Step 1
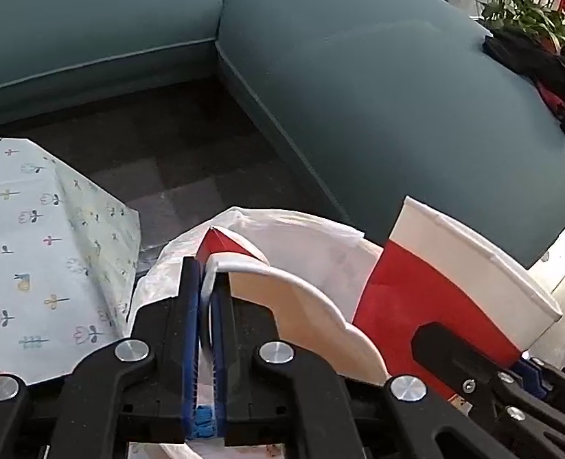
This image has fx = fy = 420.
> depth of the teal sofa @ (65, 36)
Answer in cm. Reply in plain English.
Its depth is about 65.3 cm.
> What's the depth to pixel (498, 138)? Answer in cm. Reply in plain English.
About 62.2 cm.
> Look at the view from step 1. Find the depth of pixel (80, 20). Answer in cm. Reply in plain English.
66.6 cm, roughly.
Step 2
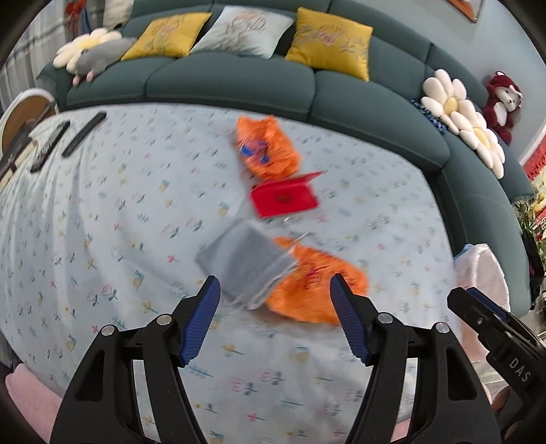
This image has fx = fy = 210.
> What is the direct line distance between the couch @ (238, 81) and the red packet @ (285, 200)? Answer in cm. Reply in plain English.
~61.9 cm
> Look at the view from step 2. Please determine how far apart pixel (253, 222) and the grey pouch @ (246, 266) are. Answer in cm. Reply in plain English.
About 6.7 cm.
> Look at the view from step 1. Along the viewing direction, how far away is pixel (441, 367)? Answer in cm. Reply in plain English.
The camera is 15.2 cm from pixel (441, 367).
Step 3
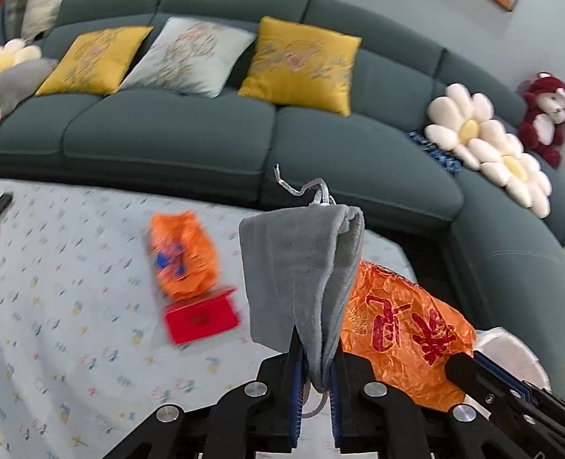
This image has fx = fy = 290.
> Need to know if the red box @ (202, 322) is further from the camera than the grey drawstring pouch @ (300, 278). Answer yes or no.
Yes.
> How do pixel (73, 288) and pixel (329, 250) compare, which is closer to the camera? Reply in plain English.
Pixel (329, 250) sits closer.
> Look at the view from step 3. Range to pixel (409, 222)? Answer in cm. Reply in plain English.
Pixel (409, 222) sits about 91.8 cm away.
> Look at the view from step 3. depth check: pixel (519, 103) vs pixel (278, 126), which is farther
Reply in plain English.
Pixel (519, 103) is the more distant one.
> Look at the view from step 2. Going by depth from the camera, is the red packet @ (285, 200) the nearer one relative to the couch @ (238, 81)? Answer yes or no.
Yes.
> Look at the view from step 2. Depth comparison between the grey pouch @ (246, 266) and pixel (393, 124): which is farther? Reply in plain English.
Looks like pixel (393, 124).
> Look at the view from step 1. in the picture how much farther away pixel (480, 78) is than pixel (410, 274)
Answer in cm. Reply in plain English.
Estimated 52.4 cm.
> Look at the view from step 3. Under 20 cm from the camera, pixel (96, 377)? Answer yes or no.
No.
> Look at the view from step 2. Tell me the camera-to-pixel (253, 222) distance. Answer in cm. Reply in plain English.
Around 25.5 cm.
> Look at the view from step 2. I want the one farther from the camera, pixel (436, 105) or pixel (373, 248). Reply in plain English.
Pixel (436, 105), I'd say.
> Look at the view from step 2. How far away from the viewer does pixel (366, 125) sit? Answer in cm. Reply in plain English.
I'd say 67.4 cm.
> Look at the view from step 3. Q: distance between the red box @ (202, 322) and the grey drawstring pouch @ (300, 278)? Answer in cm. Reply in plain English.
About 25.8 cm.
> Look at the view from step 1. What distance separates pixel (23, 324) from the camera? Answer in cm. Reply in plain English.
It's about 28.7 cm away.
